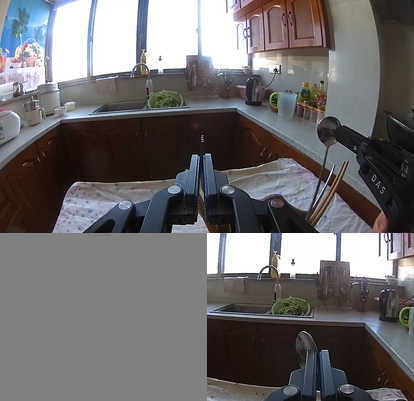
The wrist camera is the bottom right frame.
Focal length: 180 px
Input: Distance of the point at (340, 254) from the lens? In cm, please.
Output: 178.0 cm
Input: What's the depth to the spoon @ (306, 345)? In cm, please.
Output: 13.3 cm
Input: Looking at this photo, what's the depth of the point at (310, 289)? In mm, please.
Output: 1650 mm
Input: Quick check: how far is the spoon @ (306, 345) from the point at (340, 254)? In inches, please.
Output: 71.2 in
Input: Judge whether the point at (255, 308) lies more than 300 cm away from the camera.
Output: No
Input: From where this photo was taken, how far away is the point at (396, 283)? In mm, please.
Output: 1769 mm
